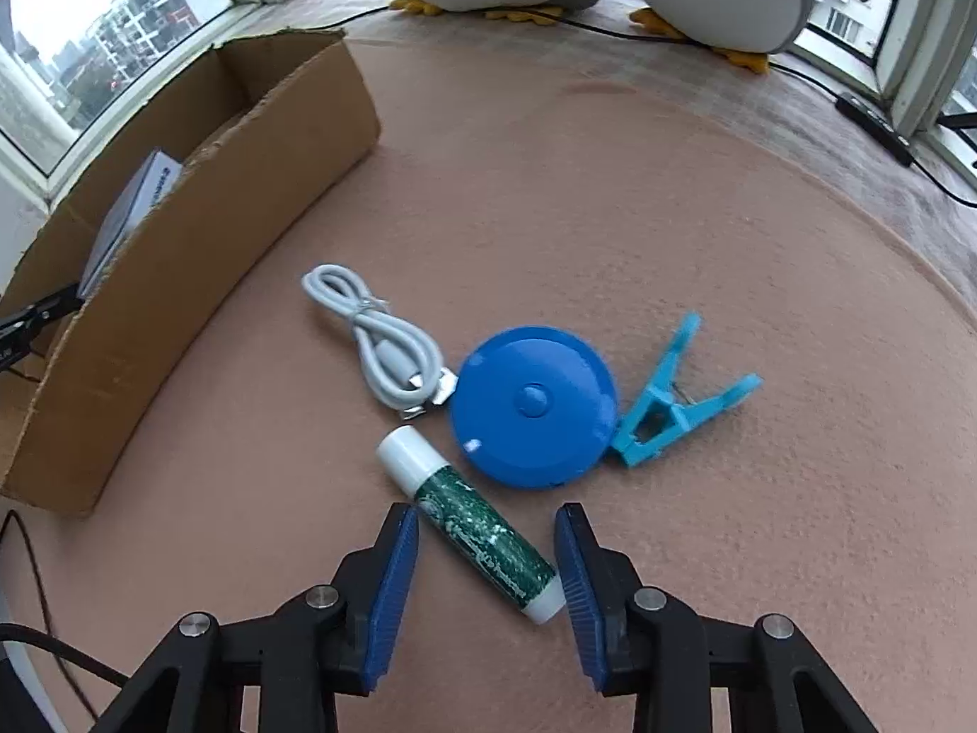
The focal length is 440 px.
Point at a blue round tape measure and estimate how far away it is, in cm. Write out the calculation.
Position in the image: (535, 394)
Edge pixels: (451, 407), (617, 407)
Size in the image = 617 - 451 = 166 px
Physical size ≈ 4.9 cm
Distance = focal length × physical size / size in the image = 440 × 4.9 / 166 = 13.0 cm
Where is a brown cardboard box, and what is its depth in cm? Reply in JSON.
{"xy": [268, 119], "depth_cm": 12.7}
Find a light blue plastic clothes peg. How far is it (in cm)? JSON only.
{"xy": [657, 400], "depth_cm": 12.0}
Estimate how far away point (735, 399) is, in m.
0.114
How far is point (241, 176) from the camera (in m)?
0.135
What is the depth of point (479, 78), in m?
0.200
